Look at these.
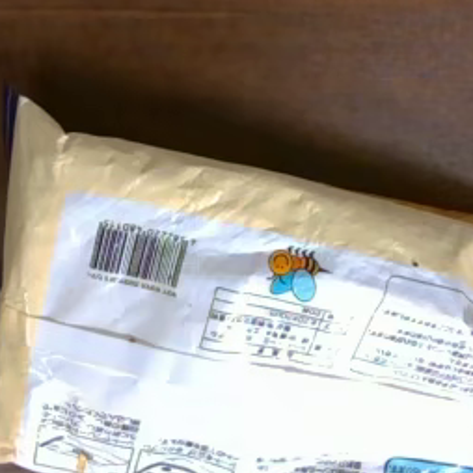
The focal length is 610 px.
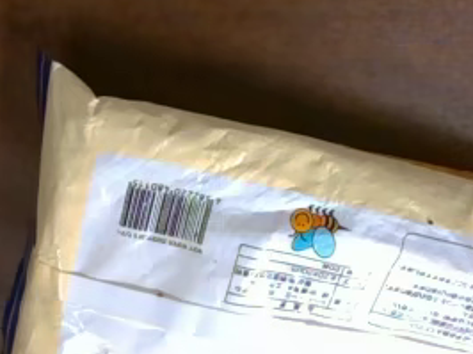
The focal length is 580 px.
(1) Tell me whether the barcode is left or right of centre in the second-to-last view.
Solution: left
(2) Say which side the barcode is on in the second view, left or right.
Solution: left
